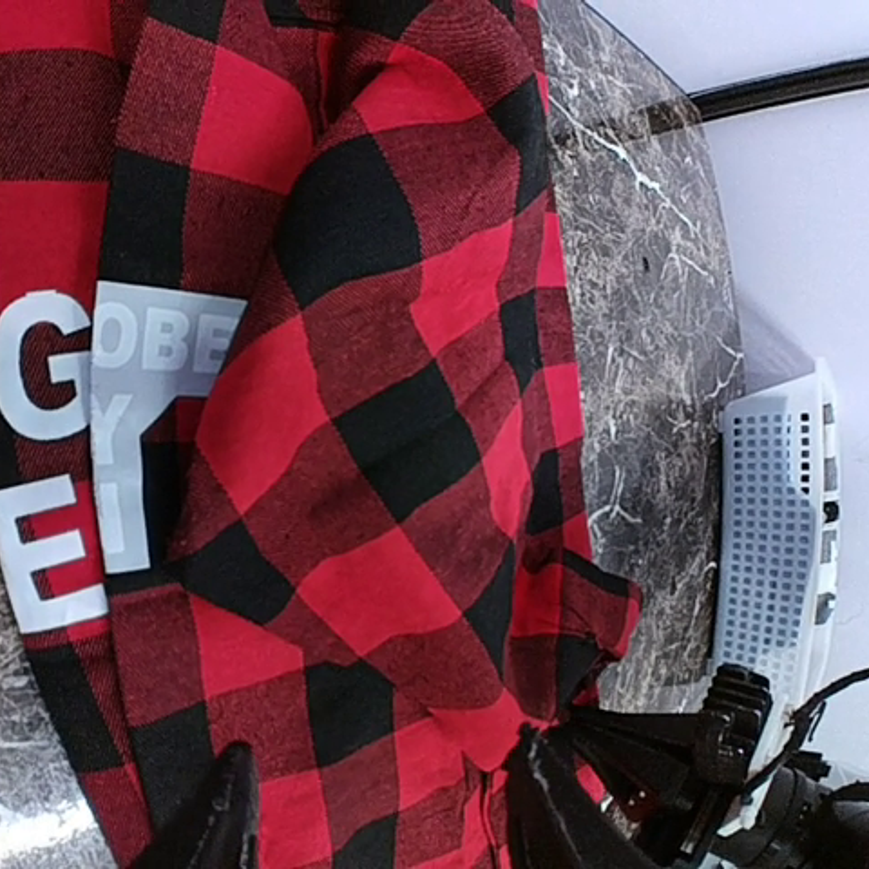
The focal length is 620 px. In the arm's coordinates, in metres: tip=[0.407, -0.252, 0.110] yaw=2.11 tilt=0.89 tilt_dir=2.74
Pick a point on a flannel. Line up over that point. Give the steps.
Flannel: at (279, 417)
Going straight down, the gripper lands at: (171, 661)
Error right in the image: about 0.022 m
Error up in the image: about 0.062 m
Image right, in the arm's axes = (cos(yaw), sin(yaw)) = (cos(2.11), sin(2.11)) = (-0.513, 0.858)
Image up, in the arm's axes = (-sin(yaw), cos(yaw)) = (-0.858, -0.513)
Move = error right * image right + error up * image up = 0.022 * (-0.513, 0.858) + 0.062 * (-0.858, -0.513) = (-0.064, -0.013) m
New position = tip + move = (0.407, -0.252) + (-0.064, -0.013) = (0.343, -0.265) m
Distance to move = sqrt((-0.064)^2 + (-0.013)^2) = 0.065 m
Lined up to begin with (within 0.02 m)? 0.065 >= 0.02, so no
